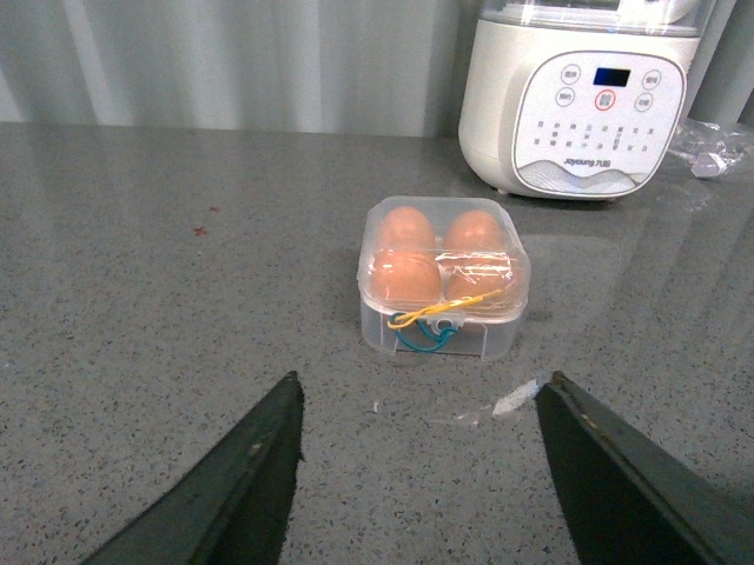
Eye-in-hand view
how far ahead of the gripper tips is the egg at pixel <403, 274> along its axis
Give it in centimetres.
15.2
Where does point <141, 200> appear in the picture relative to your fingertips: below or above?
above
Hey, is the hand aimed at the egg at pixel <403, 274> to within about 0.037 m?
no
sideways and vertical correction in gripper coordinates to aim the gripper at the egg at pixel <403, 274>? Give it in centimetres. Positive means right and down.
(0.6, 5.4)
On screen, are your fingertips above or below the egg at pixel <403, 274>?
below
